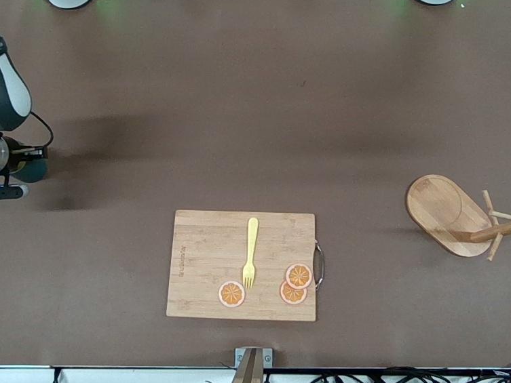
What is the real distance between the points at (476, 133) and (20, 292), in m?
1.164
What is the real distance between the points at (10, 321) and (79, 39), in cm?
73.9
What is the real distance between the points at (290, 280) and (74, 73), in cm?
78.5
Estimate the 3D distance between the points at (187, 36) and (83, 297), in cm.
71.8
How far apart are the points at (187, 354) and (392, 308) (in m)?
0.461
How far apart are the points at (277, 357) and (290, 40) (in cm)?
79.5
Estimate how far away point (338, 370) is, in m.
0.958
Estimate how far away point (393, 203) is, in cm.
107.8
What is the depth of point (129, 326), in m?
0.991
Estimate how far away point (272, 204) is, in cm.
108.2
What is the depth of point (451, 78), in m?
1.197
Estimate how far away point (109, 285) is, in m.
1.023
